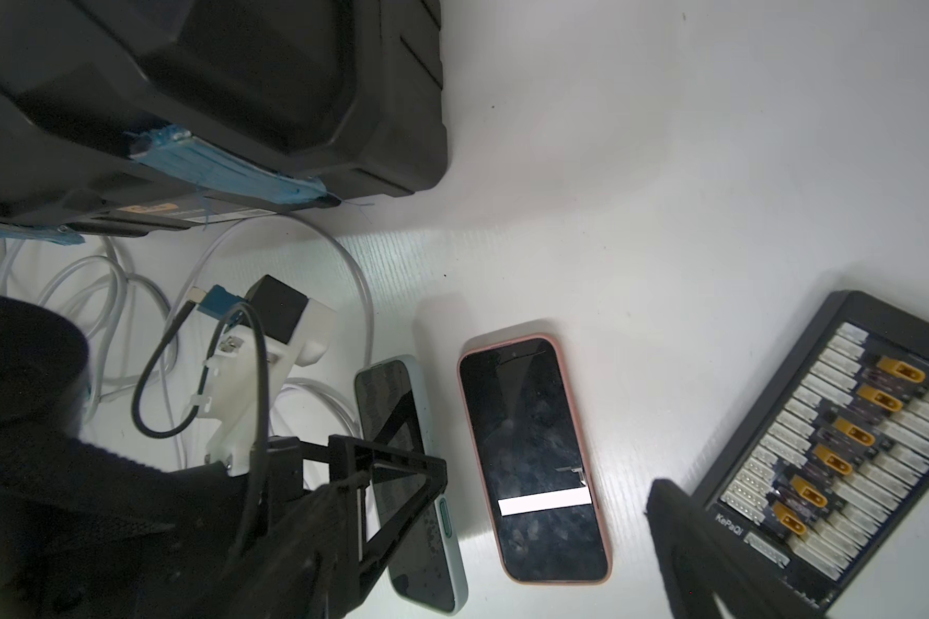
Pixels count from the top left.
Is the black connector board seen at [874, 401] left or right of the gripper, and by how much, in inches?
I need to move sideways to line up with the black connector board seen at [874, 401], and the move is 7in right.
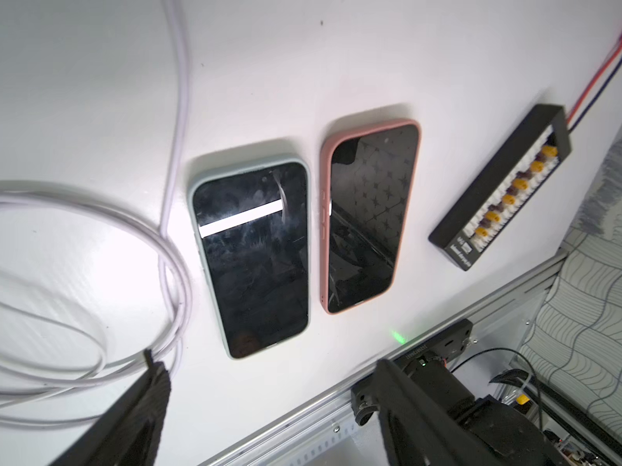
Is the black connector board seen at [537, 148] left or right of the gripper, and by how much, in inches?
I need to move sideways to line up with the black connector board seen at [537, 148], and the move is 8in right.
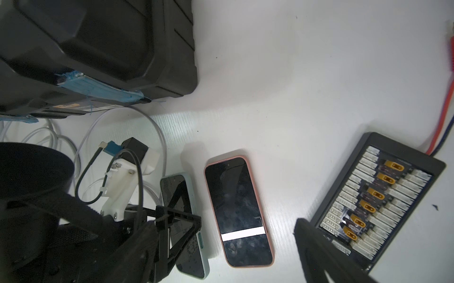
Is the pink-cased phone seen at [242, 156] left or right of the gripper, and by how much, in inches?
I need to move sideways to line up with the pink-cased phone seen at [242, 156], and the move is 1in right.
